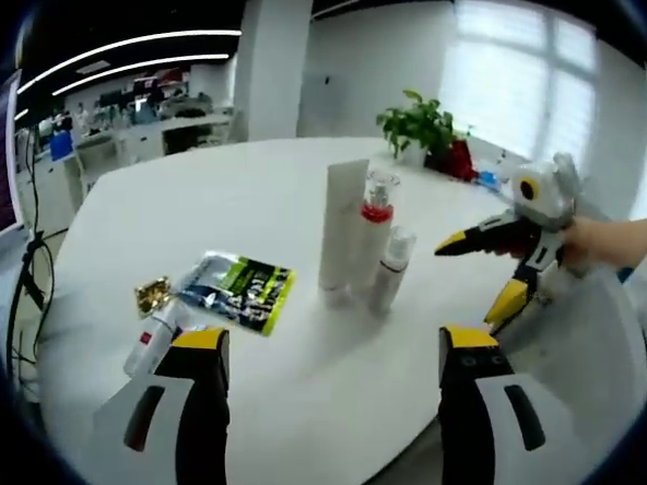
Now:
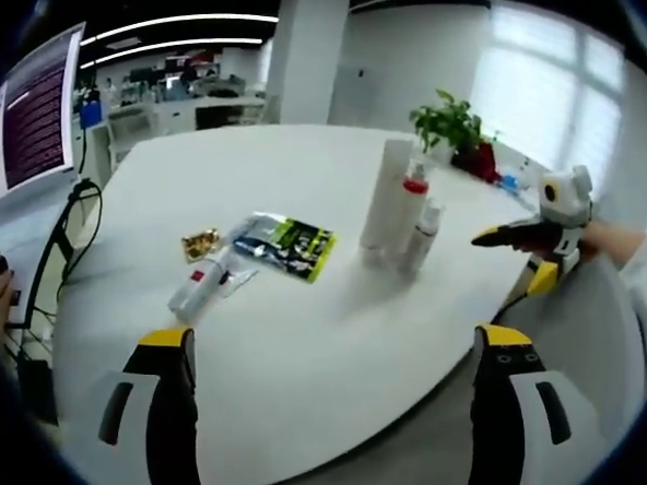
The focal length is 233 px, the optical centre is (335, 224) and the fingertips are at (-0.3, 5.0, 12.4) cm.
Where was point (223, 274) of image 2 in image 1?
[174, 332]
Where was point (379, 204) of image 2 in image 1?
[334, 241]
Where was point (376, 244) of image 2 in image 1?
[336, 284]
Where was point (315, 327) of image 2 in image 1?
[274, 386]
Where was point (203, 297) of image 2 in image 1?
[155, 359]
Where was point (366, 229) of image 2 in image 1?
[323, 269]
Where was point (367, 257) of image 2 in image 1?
[330, 297]
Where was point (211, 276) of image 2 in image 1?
[159, 336]
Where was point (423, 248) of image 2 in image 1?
[392, 285]
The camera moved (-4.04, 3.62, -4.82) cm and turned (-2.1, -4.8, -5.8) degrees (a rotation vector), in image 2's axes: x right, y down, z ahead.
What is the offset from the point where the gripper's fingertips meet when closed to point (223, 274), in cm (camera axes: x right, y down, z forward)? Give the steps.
Same point in image 1: (174, 332)
Lens distortion: too large to triangulate
Estimated depth ≈ 28.5 cm
Right of the camera ≈ -15.1 cm
Down from the camera ≈ 6.8 cm
From the fingertips = (right, down, depth) - fingertips = (-15.1, 6.8, 28.5) - (-0.3, 5.0, 12.4) = (-14.8, 1.8, 16.1) cm
Between the fingers? no
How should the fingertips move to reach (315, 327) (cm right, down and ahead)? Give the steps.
Same point in image 1: (274, 386)
Lens distortion: too large to triangulate
Estimated depth ≈ 24.9 cm
Right of the camera ≈ -2.3 cm
Down from the camera ≈ 11.8 cm
From the fingertips = (right, down, depth) - fingertips = (-2.3, 11.8, 24.9) - (-0.3, 5.0, 12.4) = (-2.0, 6.8, 12.5) cm
Between the fingers? no
